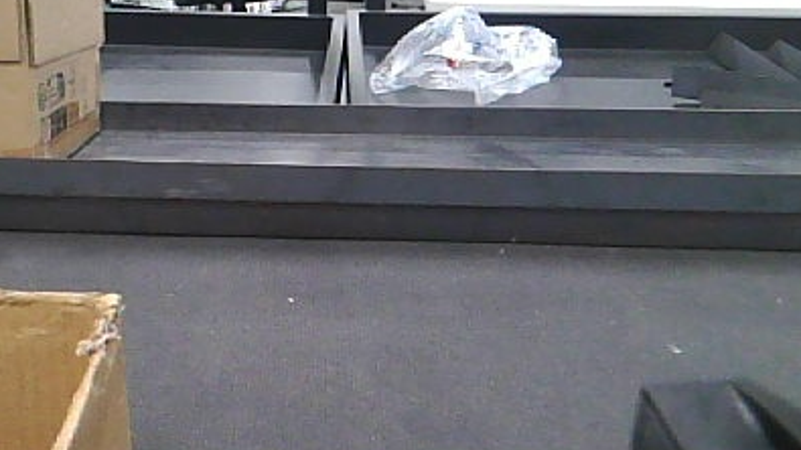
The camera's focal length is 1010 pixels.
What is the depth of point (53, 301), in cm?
46.8
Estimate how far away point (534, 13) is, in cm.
192.6
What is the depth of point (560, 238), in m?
0.940
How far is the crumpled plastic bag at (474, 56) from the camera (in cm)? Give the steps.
Actual span ≈ 27.2 cm
Opposite edges: (390, 48), (560, 65)
Span in pixels = √((560 − 390)² + (65 − 48)²) = 171 px
Depth = focal length × actual span ÷ span in pixels = 1010 × 27.2 ÷ 171 = 160.7 cm
